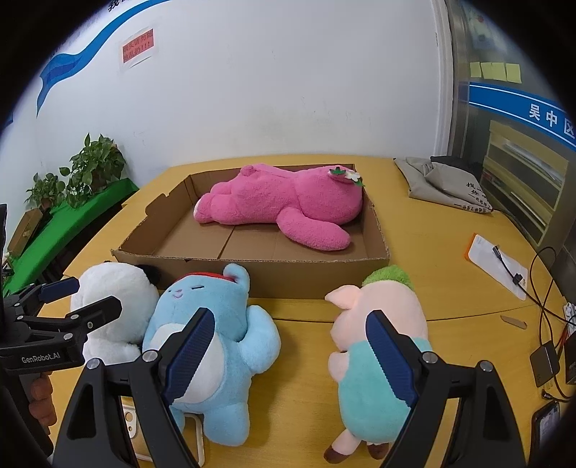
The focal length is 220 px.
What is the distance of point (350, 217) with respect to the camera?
395 mm

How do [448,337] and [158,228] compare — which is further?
[158,228]

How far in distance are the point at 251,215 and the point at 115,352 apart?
1.096 feet

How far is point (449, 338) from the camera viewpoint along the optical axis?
236 millimetres

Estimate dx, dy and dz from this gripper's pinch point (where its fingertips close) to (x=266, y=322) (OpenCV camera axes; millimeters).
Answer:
(-27, 43, 104)

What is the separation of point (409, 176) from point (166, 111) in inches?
42.49

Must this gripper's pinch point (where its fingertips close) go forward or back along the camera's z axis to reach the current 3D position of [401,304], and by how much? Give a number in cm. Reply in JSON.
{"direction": "forward", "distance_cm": 5.5}

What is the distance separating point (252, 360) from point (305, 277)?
12.3 cm

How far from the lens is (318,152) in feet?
2.89

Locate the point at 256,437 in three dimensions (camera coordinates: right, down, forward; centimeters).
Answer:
(-3.7, 20.3, 17.2)

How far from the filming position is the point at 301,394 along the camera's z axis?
213 mm

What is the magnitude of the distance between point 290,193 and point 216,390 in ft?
1.11

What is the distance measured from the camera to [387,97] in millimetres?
673

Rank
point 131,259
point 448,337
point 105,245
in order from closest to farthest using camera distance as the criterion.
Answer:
point 448,337 → point 131,259 → point 105,245

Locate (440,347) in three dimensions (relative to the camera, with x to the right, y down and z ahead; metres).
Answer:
(0.205, 0.135, 0.229)

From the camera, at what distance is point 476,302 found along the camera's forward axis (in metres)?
0.27

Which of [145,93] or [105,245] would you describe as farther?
[145,93]

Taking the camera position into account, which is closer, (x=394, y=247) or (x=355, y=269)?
(x=355, y=269)

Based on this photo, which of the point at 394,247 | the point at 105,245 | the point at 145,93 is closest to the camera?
the point at 394,247

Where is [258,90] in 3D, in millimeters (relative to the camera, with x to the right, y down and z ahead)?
(-130, -645, 728)

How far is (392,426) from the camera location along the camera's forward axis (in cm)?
10.9

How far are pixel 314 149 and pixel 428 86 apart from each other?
0.60m

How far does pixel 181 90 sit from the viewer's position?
28.45 inches

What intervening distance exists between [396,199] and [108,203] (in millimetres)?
1373

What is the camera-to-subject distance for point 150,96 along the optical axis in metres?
0.73

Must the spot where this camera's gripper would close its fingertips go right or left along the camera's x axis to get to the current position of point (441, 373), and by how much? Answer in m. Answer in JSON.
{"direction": "right", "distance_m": 0.055}

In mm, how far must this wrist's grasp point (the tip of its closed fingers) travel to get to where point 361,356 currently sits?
84
